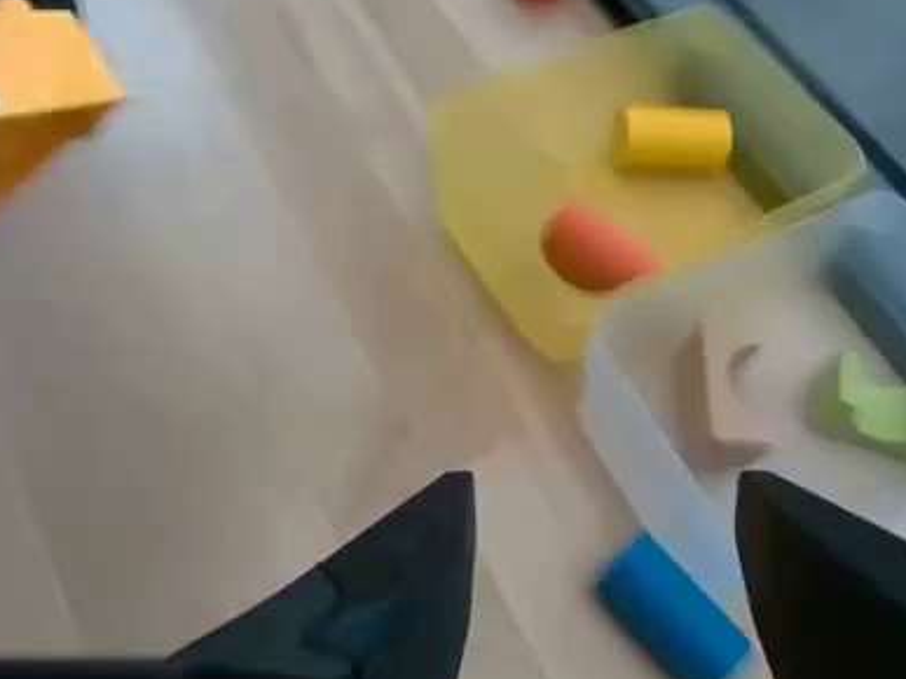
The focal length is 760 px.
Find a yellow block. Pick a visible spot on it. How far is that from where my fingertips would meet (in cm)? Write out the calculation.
Where the fingertips would meet: at (611, 512), depth ≈ 10.9 cm
Yellow block: at (670, 139), depth ≈ 40.6 cm
Ahead = object depth − fingertip depth = 40.6 − 10.9 = 29.7 cm
Right of the fingertips ≈ 6.1 cm
Down from the fingertips ≈ -14.9 cm
Distance = √(ahead² + right² + down²) = √(29.7² + 6.1² + (-14.9)²) = 33.8 cm
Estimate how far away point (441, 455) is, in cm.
32.6
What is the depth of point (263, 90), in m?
0.40
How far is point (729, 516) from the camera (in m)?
0.34
